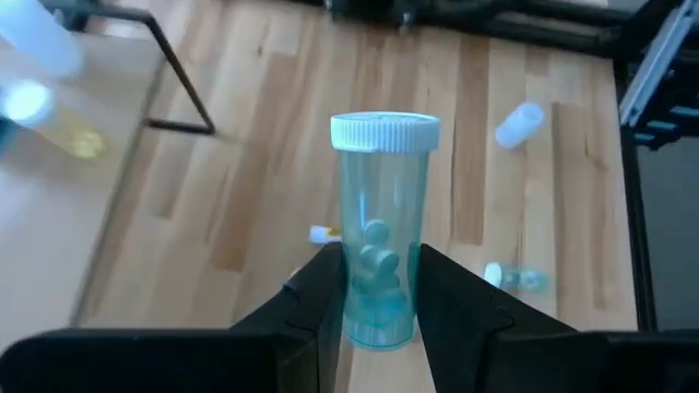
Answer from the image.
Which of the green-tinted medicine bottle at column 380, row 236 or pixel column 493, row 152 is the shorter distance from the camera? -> the green-tinted medicine bottle at column 380, row 236
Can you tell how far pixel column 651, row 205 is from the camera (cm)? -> 44.1 cm
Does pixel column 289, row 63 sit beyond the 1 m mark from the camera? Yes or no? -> no
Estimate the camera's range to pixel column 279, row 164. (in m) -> 0.426 m
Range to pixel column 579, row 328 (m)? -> 0.389 m
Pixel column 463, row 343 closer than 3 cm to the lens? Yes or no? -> no
